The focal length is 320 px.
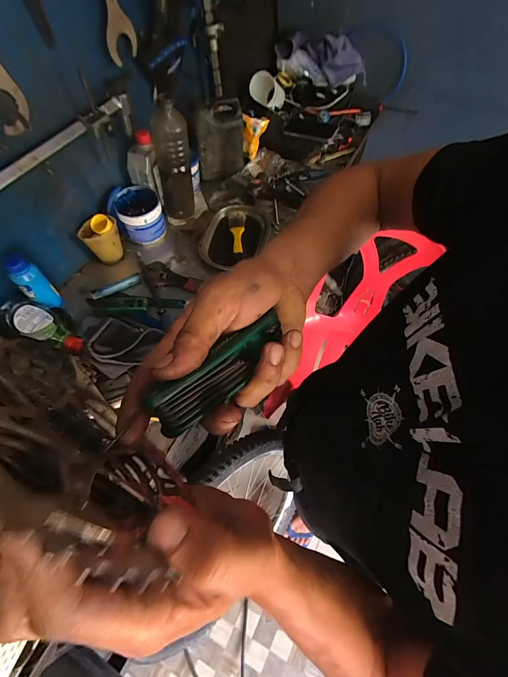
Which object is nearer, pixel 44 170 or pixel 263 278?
pixel 263 278

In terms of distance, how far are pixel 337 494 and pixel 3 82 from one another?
2.395 feet

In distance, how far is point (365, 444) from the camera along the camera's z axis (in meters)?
0.289

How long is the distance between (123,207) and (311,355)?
820 millimetres

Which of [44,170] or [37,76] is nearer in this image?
[37,76]

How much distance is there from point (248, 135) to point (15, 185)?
0.610 metres

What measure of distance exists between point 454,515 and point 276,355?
144 mm

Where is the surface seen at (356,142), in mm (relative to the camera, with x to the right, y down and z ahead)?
(320, -614, 993)

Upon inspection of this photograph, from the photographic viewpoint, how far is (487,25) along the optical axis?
767 millimetres

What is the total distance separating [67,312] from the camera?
68.7cm

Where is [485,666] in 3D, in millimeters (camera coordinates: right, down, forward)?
(124, 176, 170)

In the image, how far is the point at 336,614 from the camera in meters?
0.242

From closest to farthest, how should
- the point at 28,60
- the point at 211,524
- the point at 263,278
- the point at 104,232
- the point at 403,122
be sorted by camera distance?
the point at 211,524, the point at 263,278, the point at 28,60, the point at 104,232, the point at 403,122

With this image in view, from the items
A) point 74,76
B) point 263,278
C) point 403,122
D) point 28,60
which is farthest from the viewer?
point 403,122

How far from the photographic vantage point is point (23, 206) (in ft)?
1.847

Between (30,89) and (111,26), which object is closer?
(30,89)

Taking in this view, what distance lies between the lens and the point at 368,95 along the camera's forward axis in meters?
0.987

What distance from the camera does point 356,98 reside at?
3.251ft

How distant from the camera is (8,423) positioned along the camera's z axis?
135 mm

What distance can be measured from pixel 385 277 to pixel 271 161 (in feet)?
1.632

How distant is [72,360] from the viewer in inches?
23.09

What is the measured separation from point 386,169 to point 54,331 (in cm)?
62.6

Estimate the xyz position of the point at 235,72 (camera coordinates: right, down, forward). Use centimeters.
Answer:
(-5.1, -73.7, 87.6)
